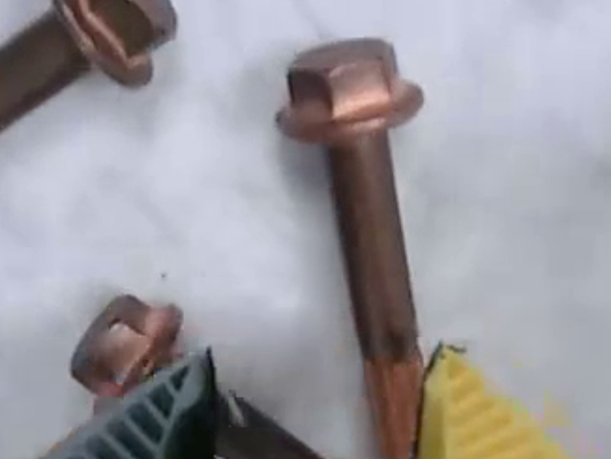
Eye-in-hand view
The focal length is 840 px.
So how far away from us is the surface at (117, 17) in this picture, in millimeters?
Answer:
107 mm
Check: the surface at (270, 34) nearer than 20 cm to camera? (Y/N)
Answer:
Y
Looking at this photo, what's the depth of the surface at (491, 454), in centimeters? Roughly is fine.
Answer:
11 cm
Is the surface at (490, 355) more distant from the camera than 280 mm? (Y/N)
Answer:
N
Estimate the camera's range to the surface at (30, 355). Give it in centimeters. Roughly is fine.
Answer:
14 cm
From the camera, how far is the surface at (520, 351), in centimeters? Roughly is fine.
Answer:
14 cm
